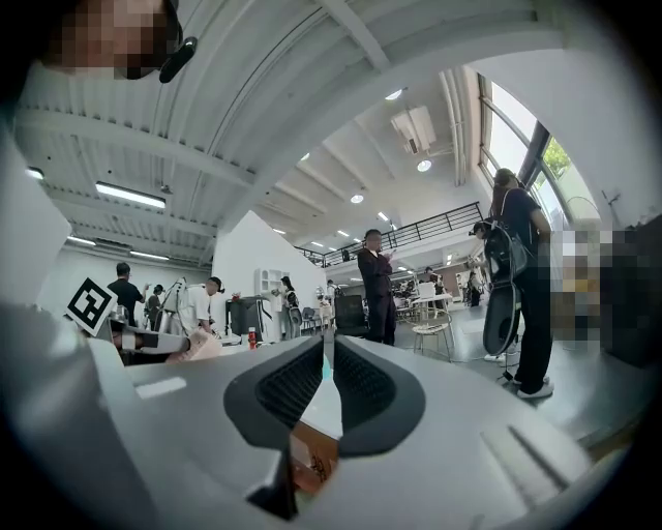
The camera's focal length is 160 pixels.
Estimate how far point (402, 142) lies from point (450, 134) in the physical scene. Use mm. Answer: Point (450, 134) and point (402, 142) sit about 1630 millimetres from each other.
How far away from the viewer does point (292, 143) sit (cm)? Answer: In this image, the depth of point (292, 143) is roughly 124.5 centimetres.
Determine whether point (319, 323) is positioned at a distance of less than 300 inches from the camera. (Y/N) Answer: Y
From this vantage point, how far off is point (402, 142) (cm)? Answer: The distance between the lens and point (402, 142) is 358.0 centimetres.
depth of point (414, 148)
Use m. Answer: Point (414, 148) lies at roughly 3.264 metres from the camera.
